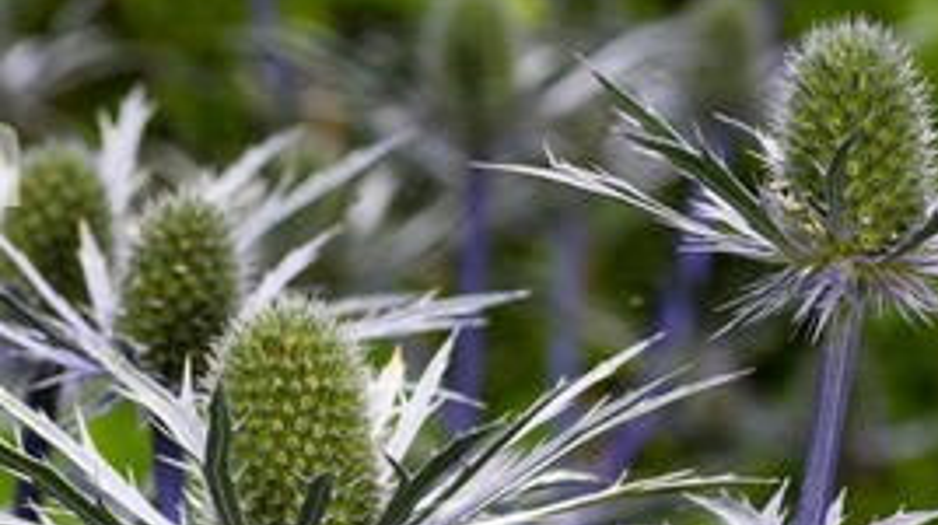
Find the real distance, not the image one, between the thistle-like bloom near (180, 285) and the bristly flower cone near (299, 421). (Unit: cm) Around 6 centimeters.
